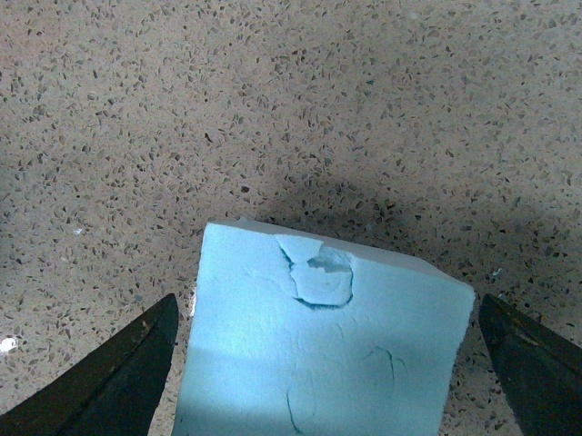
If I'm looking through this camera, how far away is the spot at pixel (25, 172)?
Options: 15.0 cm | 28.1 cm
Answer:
15.0 cm
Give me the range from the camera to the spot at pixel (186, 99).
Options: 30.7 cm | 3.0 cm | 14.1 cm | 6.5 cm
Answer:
14.1 cm
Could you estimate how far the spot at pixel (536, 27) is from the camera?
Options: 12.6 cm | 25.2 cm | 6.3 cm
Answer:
12.6 cm
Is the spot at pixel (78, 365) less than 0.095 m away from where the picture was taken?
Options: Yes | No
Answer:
Yes
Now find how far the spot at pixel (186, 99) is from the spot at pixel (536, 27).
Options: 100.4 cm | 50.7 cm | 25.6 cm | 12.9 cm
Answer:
12.9 cm
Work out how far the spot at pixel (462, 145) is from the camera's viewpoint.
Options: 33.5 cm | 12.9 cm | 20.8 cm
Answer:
12.9 cm
